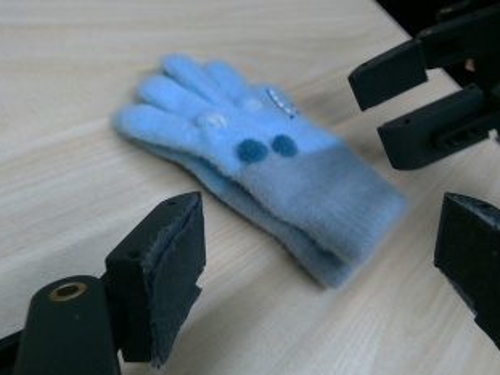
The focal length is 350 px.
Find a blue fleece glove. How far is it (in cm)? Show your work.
Position in the image: (224, 124)
Edges: (152, 76), (377, 243)
Span in the image = sqrt((377 - 152)^2 + (243 - 76)^2) = 280 px
Real span ≈ 12.6 cm
Depth = focal length * real span / span in the image = 350 * 12.6 / 280 = 15.8 cm
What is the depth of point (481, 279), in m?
0.08
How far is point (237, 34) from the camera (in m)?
0.23
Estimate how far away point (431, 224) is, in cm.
22.5
